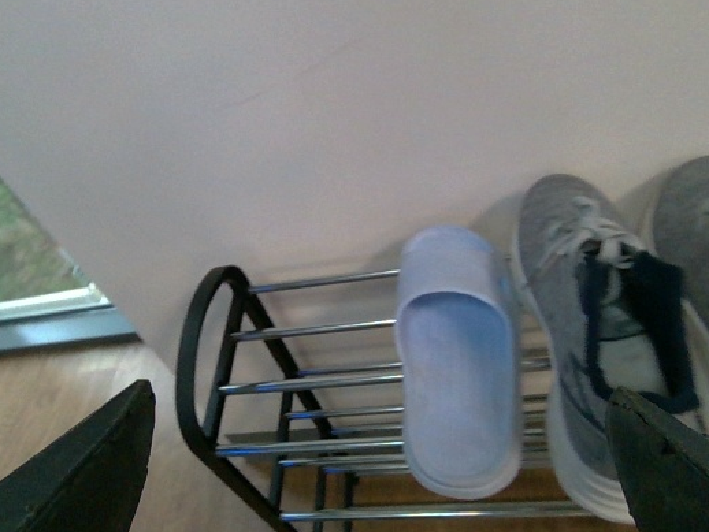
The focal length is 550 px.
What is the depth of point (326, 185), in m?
0.47
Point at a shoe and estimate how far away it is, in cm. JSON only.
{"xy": [456, 337], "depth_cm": 41.5}
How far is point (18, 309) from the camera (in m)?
1.67
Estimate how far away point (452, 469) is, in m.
0.37
